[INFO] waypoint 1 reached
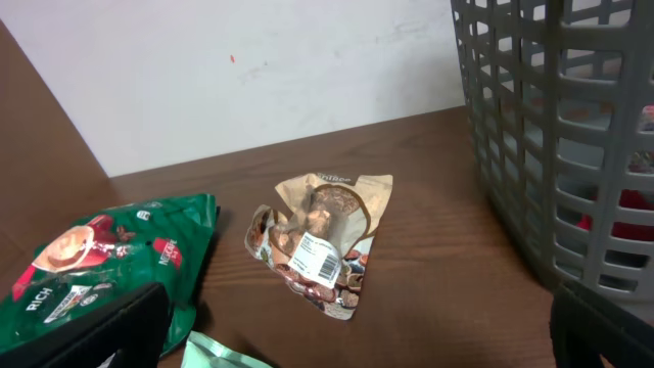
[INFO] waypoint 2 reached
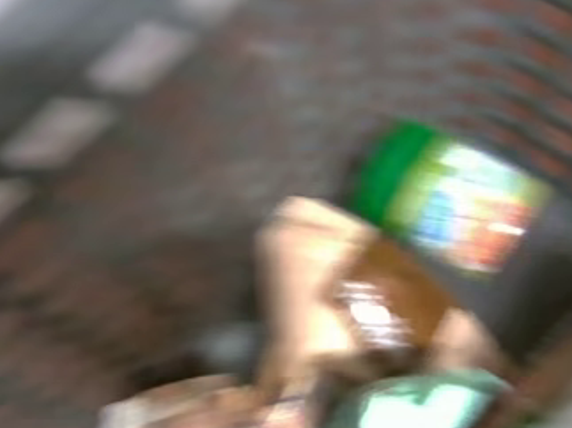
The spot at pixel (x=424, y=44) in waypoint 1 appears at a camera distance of 543 millimetres.
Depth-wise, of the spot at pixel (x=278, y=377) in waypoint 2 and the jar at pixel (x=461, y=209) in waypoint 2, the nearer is the spot at pixel (x=278, y=377) in waypoint 2.
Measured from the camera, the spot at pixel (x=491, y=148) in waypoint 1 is 283 millimetres away.
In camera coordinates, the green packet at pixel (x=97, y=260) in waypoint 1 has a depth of 324 millimetres.
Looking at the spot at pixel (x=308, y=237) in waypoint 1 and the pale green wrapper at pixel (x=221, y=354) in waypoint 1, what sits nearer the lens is the pale green wrapper at pixel (x=221, y=354) in waypoint 1.
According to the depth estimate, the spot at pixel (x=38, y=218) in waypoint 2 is 196 millimetres from the camera.
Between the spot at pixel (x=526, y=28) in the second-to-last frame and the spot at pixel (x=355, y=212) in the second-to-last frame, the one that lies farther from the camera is the spot at pixel (x=355, y=212) in the second-to-last frame.
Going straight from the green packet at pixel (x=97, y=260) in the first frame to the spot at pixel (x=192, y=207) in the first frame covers 112 millimetres.
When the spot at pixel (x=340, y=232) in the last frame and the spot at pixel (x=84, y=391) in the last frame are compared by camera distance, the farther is the spot at pixel (x=340, y=232) in the last frame.
